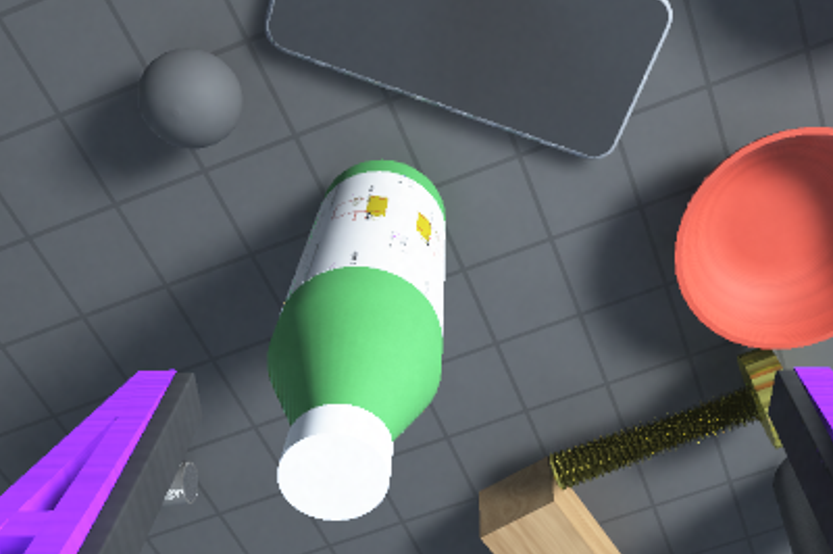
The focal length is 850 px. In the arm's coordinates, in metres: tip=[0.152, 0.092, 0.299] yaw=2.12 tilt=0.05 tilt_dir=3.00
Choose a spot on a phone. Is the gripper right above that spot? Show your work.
Phone: at (461, 13)
Going straight down, the gripper lands at: (464, 8)
Error right in the picture ~ -0.001 m
Error up in the picture ~ -0.002 m
Picture right, in the arm's axes = (cos(yaw), sin(yaw)) = (cos(2.12), sin(2.12)) = (-0.522, 0.853)
Picture up, in the arm's axes = (-sin(yaw), cos(yaw)) = (-0.853, -0.522)
Move = error right * picture right + error up * picture up = -0.001 * (-0.522, 0.853) + (-0.002) * (-0.853, -0.522) = (0.002, 0.000) m
Goal = tip + move = (0.152, 0.092) + (0.002, 0.000) = (0.154, 0.092) m
Distance to move = sqrt(0.002**2 + 0.000**2) = 0.002 m
Lined up (within 0.02 m)? 0.002 < 0.02, so yes
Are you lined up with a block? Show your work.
Block: at (554, 550)
Going straight down, the gripper lands at: (464, 8)
Error right in the picture ~ 0.042 m
Error up in the picture ~ -0.268 m
Picture right, in the arm's axes = (cos(yaw), sin(yaw)) = (cos(2.12), sin(2.12)) = (-0.522, 0.853)
Picture up, in the arm's axes = (-sin(yaw), cos(yaw)) = (-0.853, -0.522)
Move = error right * picture right + error up * picture up = 0.042 * (-0.522, 0.853) + (-0.268) * (-0.853, -0.522) = (0.207, 0.176) m
Goal = tip + move = (0.152, 0.092) + (0.207, 0.176) = (0.359, 0.268) m
Distance to move = sqrt(0.207**2 + 0.176**2) = 0.272 m
Lined up (within 0.02 m)? 0.272 >= 0.02, so no
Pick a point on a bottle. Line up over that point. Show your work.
Bottle: at (359, 336)
Going straight down, the gripper lands at: (464, 8)
Error right in the picture ~ -0.035 m
Error up in the picture ~ -0.074 m
Picture right, in the arm's axes = (cos(yaw), sin(yaw)) = (cos(2.12), sin(2.12)) = (-0.522, 0.853)
Picture up, in the arm's axes = (-sin(yaw), cos(yaw)) = (-0.853, -0.522)
Move = error right * picture right + error up * picture up = -0.035 * (-0.522, 0.853) + (-0.074) * (-0.853, -0.522) = (0.081, 0.009) m
Goal = tip + move = (0.152, 0.092) + (0.081, 0.009) = (0.233, 0.101) m
Distance to move = sqrt(0.081**2 + 0.009**2) = 0.081 m
Lined up before the move (within 0.02 m)? 0.081 >= 0.02, so no
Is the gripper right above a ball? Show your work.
Ball: at (190, 98)
Going straight down, the gripper lands at: (464, 8)
Error right in the picture ~ -0.105 m
Error up in the picture ~ -0.028 m
Picture right, in the arm's axes = (cos(yaw), sin(yaw)) = (cos(2.12), sin(2.12)) = (-0.522, 0.853)
Picture up, in the arm's axes = (-sin(yaw), cos(yaw)) = (-0.853, -0.522)
Move = error right * picture right + error up * picture up = -0.105 * (-0.522, 0.853) + (-0.028) * (-0.853, -0.522) = (0.079, -0.075) m
Goal = tip + move = (0.152, 0.092) + (0.079, -0.075) = (0.231, 0.017) m
Distance to move = sqrt(0.079**2 + (-0.075)**2) = 0.109 m
Lined up (within 0.02 m)? 0.109 >= 0.02, so no
